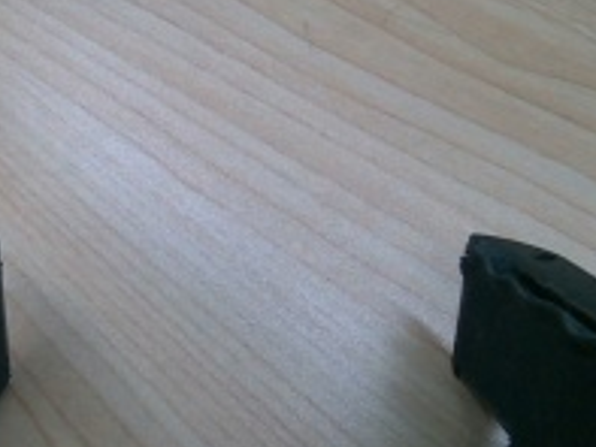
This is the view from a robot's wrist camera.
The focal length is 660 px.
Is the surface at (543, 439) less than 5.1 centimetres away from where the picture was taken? no
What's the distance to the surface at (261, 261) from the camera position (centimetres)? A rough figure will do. 12 centimetres from the camera.
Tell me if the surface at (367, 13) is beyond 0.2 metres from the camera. no
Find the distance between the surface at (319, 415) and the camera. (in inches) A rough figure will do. Depth: 4 inches.
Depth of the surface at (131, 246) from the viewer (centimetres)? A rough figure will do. I'd estimate 11 centimetres.
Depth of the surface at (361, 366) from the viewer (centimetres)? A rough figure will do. About 11 centimetres.
